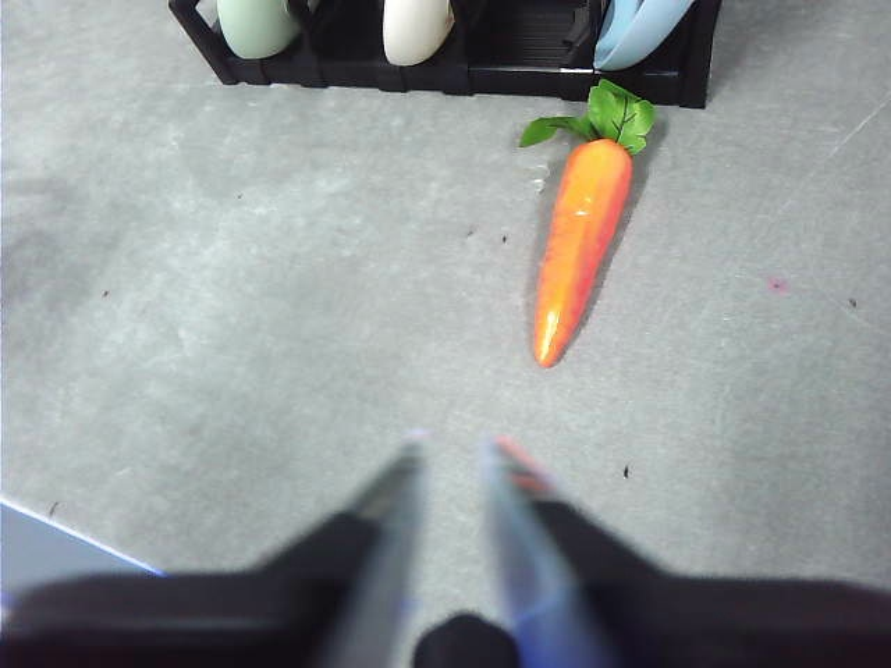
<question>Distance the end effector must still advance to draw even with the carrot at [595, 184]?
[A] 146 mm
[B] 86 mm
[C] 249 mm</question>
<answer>[C] 249 mm</answer>
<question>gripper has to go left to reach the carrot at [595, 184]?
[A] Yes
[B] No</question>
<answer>[B] No</answer>
